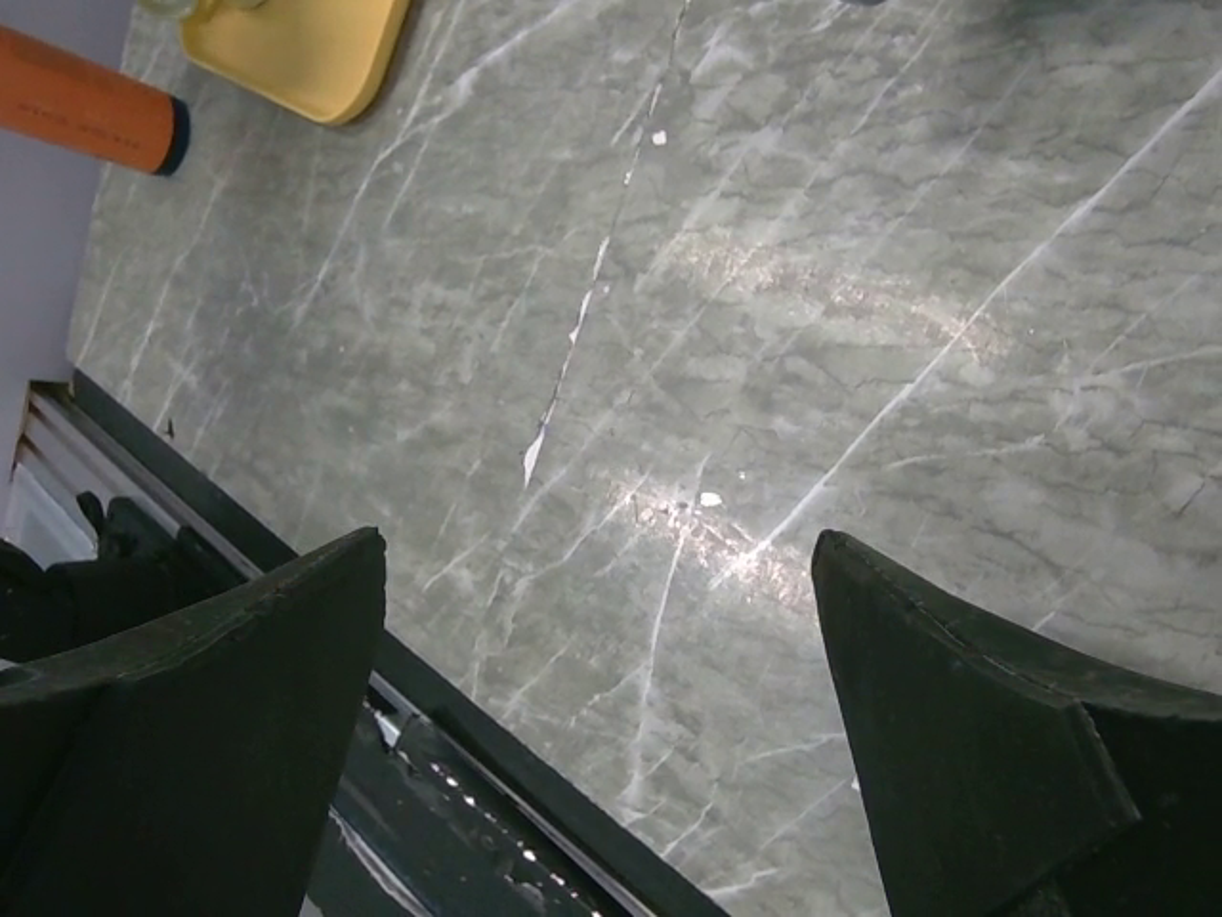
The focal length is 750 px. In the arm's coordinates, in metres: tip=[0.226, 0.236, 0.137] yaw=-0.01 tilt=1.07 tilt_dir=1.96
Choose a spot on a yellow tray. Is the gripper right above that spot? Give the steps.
Yellow tray: at (316, 56)
Where the gripper would land: (830, 531)
Offset right in the image ≈ -0.284 m
Offset up in the image ≈ 0.260 m
Image right, in the arm's axes = (cos(yaw), sin(yaw)) = (cos(-0.01), sin(-0.01)) = (1.000, -0.010)
Image up, in the arm's axes = (-sin(yaw), cos(yaw)) = (0.010, 1.000)
Move = offset right × image right + offset up × image up = -0.284 × (1.000, -0.010) + 0.260 × (0.010, 1.000) = (-0.281, 0.263) m
Goal = tip + move = (0.226, 0.236) + (-0.281, 0.263) = (-0.055, 0.499) m
Length of the move = √((-0.281)² + 0.263²) = 0.385 m
Lined up (within 0.02 m)? 0.385 ≥ 0.02, so no
